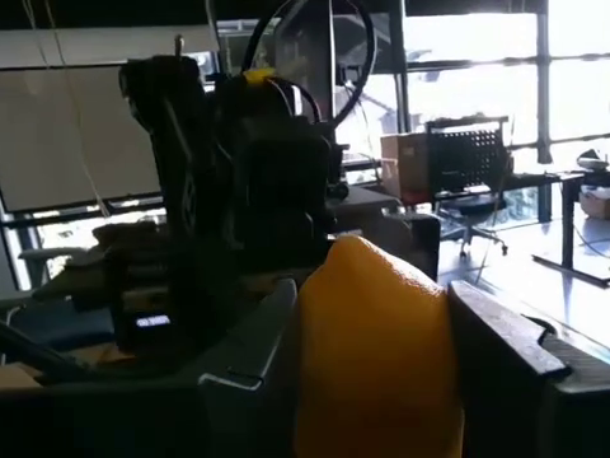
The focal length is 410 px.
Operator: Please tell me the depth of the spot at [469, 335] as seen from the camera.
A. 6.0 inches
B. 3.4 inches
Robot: B. 3.4 inches
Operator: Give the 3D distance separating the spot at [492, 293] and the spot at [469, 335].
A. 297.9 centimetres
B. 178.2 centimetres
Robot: A. 297.9 centimetres
